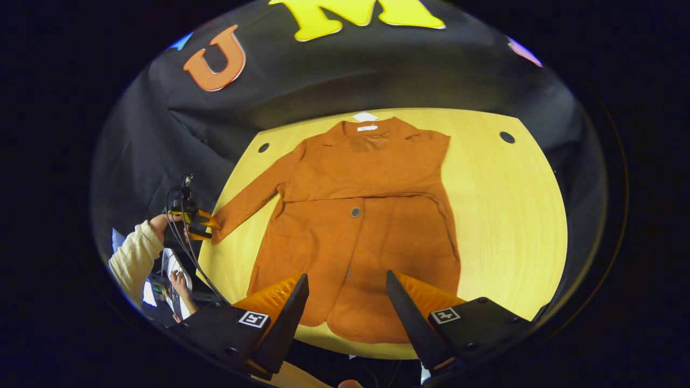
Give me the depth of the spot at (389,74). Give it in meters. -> 0.348 m.
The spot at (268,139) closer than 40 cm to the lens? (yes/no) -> No.
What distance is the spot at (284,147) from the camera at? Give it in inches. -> 23.0 in.
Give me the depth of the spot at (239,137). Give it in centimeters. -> 70.0 cm.
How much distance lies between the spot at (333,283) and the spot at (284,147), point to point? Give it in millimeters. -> 535 mm.
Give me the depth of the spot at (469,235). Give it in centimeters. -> 25.5 cm.
